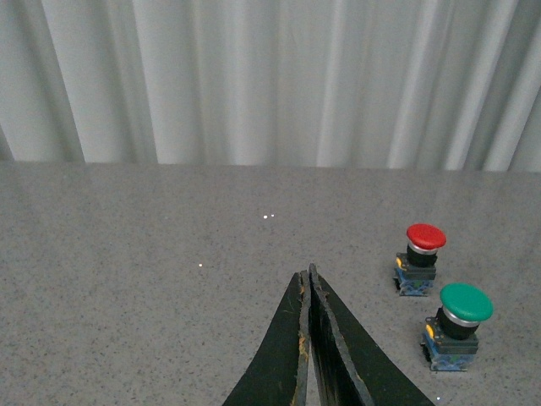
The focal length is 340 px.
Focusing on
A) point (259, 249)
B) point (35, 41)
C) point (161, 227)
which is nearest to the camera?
point (259, 249)

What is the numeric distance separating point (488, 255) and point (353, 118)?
1.056 ft

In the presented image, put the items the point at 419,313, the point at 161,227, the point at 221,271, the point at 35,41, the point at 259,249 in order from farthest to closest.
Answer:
the point at 35,41 → the point at 161,227 → the point at 259,249 → the point at 221,271 → the point at 419,313

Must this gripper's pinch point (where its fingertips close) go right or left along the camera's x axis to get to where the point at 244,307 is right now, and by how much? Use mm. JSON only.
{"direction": "left", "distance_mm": 37}

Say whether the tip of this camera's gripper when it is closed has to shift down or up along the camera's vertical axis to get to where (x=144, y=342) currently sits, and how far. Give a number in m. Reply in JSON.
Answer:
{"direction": "down", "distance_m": 0.108}

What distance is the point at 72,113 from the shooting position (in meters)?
0.637

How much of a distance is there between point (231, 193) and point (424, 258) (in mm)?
330

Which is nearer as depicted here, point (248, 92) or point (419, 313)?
point (419, 313)

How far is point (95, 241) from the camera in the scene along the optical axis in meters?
0.452

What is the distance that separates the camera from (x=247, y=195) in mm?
564

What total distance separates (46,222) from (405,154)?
623mm

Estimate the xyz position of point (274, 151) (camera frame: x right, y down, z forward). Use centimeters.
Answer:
(0.8, -11.1, 66.7)

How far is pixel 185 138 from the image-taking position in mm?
653

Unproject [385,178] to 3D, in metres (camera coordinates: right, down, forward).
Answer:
(0.216, -0.056, 0.629)

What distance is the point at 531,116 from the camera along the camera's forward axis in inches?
24.20

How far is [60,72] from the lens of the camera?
59.8cm

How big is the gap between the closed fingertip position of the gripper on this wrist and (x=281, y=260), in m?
0.321

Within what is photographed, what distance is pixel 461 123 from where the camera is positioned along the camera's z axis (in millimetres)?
619

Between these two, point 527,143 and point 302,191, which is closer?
point 302,191

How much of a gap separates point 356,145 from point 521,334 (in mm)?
417

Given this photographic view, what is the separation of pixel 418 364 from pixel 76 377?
0.298m

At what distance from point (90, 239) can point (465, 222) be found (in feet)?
1.761

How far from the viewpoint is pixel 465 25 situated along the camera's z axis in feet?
1.816

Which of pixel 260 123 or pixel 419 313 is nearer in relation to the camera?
pixel 419 313

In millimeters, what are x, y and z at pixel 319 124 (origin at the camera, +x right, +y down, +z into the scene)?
(90, -153, 622)

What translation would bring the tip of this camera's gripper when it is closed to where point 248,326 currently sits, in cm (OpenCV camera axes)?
(-3.1, 9.8, 23.2)

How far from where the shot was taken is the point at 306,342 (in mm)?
71
